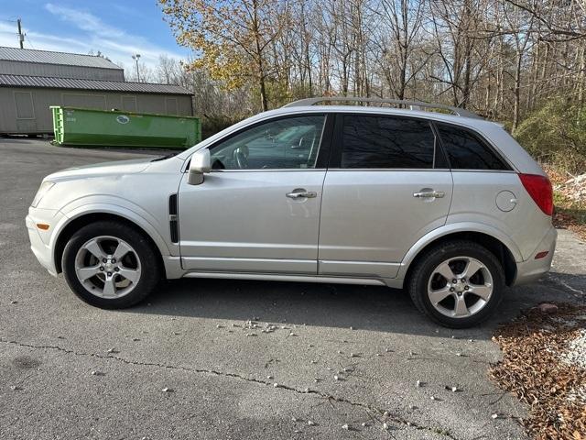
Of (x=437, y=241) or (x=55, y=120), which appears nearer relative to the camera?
(x=437, y=241)

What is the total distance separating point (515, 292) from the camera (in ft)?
15.0

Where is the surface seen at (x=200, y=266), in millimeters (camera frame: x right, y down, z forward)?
(-811, 404, 3861)

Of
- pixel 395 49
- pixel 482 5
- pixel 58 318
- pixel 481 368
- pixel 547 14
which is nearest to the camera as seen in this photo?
pixel 481 368

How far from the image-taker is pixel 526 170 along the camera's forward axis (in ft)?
11.8

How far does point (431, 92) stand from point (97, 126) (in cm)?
1478

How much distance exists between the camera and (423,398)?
110 inches

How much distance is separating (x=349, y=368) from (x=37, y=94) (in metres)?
28.7

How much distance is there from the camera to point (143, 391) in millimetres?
2771

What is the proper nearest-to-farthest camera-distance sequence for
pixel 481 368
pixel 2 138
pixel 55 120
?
pixel 481 368
pixel 55 120
pixel 2 138

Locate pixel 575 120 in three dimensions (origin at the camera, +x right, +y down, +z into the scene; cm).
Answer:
(697, -245, 1092)

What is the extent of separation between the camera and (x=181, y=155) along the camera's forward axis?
3.87 metres

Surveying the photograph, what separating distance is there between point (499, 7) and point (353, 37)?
8.48 metres

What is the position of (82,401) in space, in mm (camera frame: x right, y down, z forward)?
(-1257, 1087, 2646)

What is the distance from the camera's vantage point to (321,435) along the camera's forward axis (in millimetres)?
2443

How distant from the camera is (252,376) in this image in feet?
9.78

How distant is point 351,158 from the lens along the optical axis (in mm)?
3711

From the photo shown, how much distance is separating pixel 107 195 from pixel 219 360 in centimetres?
172

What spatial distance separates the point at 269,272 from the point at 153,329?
1.05 metres

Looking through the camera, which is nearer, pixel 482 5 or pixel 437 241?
pixel 437 241

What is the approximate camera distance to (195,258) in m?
3.84

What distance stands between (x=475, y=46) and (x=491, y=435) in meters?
14.3

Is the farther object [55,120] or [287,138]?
[55,120]
